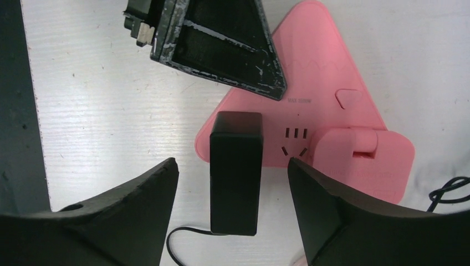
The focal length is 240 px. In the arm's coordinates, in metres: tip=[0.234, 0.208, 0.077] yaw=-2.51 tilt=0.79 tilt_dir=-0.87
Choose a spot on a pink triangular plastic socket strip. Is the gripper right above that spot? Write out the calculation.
Pink triangular plastic socket strip: at (323, 126)
Spot straight below the gripper: (233, 163)
Gap right in the image ≈ 0.064 m
Gap up in the image ≈ 0.021 m
Image right, in the arm's axes = (cos(yaw), sin(yaw)) = (cos(-2.51), sin(-2.51)) = (-0.807, -0.590)
Image up, in the arm's axes = (-sin(yaw), cos(yaw)) = (0.590, -0.807)
Move = gap right × image right + gap up × image up = 0.064 × (-0.807, -0.590) + 0.021 × (0.590, -0.807) = (-0.039, -0.055) m
Target = tip + move = (0.234, 0.208) + (-0.039, -0.055) = (0.195, 0.153) m
Length of the move = √((-0.039)² + (-0.055)²) = 0.067 m
Lined up (within 0.02 m)? 0.067 ≥ 0.02, so no
